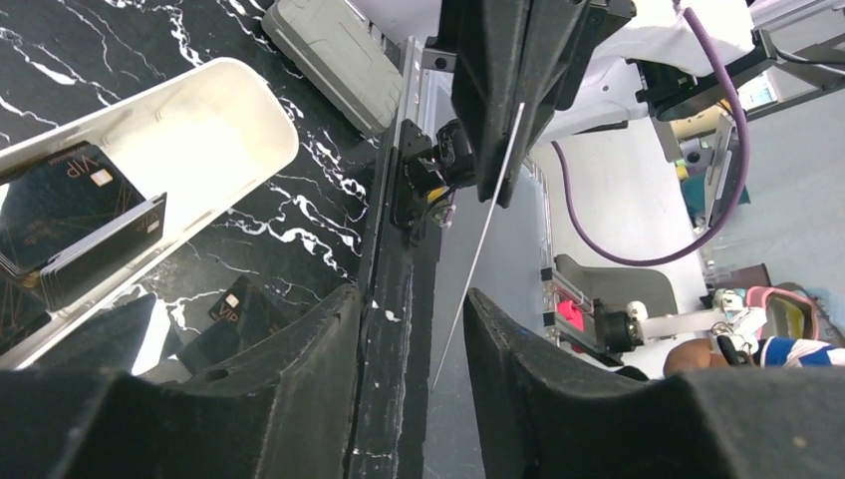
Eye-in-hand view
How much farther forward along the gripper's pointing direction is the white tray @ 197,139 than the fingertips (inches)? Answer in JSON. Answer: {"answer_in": 10.3}
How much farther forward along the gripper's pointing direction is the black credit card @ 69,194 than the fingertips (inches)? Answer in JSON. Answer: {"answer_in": 4.8}
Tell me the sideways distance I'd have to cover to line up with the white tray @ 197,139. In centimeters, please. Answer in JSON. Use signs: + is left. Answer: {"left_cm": 20.8}
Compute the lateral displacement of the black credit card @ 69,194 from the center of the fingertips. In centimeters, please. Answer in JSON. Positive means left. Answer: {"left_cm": 22.4}
